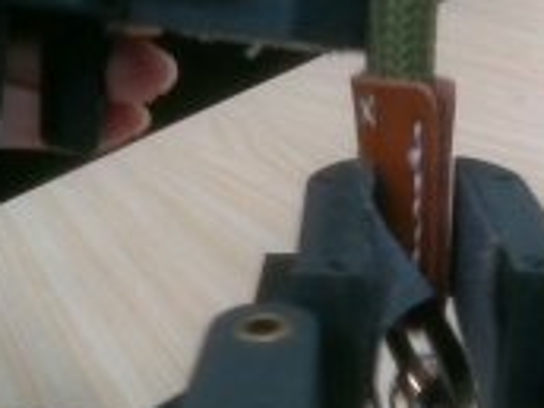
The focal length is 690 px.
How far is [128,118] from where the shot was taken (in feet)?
0.60

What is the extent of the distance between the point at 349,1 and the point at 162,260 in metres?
0.28

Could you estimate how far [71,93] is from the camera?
168 mm

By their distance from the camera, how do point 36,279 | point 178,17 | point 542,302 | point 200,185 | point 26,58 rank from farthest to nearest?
point 200,185 > point 36,279 > point 26,58 > point 178,17 > point 542,302

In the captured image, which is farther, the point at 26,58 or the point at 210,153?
the point at 210,153

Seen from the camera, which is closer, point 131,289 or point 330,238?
point 330,238

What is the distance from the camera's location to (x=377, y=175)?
92 millimetres

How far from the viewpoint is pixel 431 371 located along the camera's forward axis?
0.09 m

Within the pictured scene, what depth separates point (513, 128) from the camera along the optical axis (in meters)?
0.39

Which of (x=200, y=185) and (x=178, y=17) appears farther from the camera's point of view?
(x=200, y=185)

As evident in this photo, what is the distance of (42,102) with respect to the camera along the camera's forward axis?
170 millimetres

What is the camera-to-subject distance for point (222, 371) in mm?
62

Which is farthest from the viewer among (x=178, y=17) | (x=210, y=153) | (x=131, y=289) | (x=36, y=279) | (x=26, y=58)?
(x=210, y=153)

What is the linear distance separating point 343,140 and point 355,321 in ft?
1.18

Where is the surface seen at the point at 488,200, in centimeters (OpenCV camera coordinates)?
(2.8, 0.0, 8.5)

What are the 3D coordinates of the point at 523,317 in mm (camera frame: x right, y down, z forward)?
(27, 12, 71)

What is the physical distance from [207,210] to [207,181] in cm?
3.3

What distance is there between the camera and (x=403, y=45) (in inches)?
3.51

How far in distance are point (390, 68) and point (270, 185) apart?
0.31 metres

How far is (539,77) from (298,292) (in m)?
0.41

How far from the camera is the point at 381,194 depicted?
0.09 meters

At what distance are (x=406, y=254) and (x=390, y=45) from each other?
0.093 ft

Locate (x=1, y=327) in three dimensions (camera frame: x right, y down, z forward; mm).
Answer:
(-128, 59, 347)
